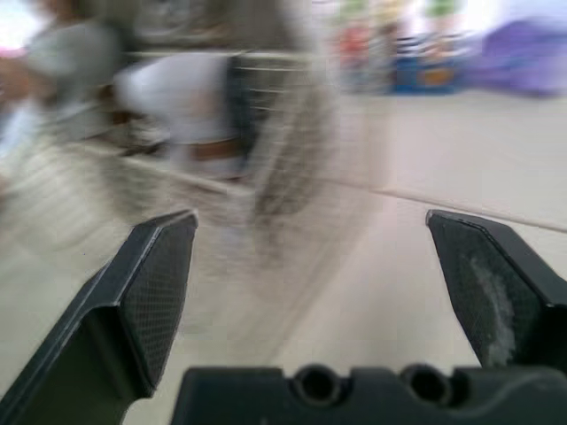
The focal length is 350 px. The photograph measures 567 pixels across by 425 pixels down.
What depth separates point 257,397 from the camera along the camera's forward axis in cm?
4.9

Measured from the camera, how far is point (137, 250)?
72 millimetres

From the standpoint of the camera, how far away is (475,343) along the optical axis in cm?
7.6

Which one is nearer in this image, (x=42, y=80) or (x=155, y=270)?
(x=155, y=270)

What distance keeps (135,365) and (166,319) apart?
0.013 metres

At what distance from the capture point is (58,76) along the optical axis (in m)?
0.218

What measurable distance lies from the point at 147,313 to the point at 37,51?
0.240 meters

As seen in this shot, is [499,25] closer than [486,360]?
No

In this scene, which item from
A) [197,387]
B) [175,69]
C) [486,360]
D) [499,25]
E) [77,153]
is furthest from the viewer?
[499,25]

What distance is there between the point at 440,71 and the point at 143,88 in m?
0.441

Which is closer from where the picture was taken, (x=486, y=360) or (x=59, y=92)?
(x=486, y=360)

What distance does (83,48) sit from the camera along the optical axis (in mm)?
232

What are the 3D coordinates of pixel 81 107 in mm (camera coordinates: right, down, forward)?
(-136, -71, 226)

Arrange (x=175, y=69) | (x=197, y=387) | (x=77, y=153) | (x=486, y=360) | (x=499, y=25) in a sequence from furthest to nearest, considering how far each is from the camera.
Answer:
(x=499, y=25)
(x=77, y=153)
(x=175, y=69)
(x=486, y=360)
(x=197, y=387)

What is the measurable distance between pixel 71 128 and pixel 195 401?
0.243 metres

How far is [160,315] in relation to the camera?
0.074m

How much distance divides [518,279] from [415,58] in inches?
19.35

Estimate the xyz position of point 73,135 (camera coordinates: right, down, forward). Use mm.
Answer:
(-147, -55, 236)

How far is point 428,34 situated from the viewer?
46.7 centimetres

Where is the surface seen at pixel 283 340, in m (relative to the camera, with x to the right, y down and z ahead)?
(-0.003, 0.101, 0.276)

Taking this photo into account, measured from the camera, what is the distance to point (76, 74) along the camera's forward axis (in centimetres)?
22.2

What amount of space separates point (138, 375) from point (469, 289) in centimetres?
7.3

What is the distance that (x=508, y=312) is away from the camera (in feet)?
0.216
